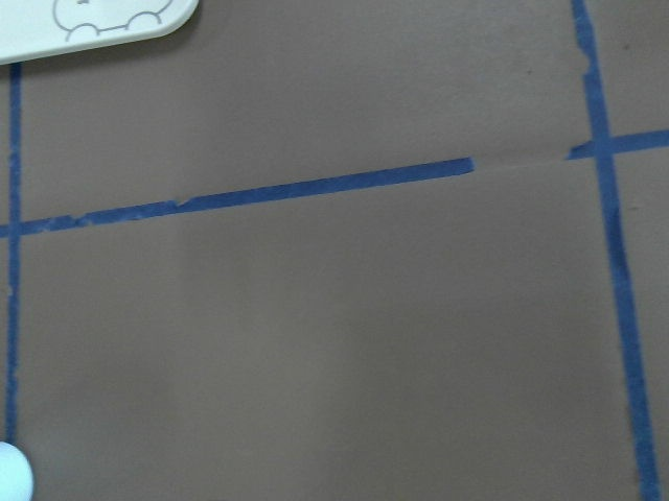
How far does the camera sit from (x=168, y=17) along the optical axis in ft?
1.122

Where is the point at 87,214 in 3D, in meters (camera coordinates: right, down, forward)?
(-0.176, -0.024, 0.341)

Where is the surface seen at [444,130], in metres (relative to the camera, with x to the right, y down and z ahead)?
(0.067, -0.073, 0.299)

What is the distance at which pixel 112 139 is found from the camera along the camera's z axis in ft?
1.130

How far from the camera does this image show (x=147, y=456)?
0.313 meters

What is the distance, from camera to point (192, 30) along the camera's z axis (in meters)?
0.342

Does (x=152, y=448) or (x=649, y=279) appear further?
(x=152, y=448)

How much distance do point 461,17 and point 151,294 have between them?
27.1 cm

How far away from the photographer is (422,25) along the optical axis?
0.309m

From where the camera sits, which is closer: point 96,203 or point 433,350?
point 433,350

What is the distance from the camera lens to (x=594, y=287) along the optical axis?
27.3cm

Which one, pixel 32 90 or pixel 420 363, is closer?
pixel 420 363

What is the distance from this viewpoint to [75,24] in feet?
1.178

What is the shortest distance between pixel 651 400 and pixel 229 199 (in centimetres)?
27.5

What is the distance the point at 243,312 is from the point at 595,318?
8.23 inches

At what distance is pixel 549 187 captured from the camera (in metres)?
0.283

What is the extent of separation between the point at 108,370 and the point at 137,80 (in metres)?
0.204

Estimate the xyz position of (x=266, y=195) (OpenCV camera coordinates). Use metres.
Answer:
(-0.046, -0.035, 0.317)

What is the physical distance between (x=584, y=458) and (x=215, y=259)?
247 millimetres

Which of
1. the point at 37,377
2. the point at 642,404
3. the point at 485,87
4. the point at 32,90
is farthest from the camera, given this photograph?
the point at 32,90

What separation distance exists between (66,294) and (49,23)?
0.207 meters

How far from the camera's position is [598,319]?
27.0 centimetres

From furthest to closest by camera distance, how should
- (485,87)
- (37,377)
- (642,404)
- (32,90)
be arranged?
1. (32,90)
2. (37,377)
3. (485,87)
4. (642,404)
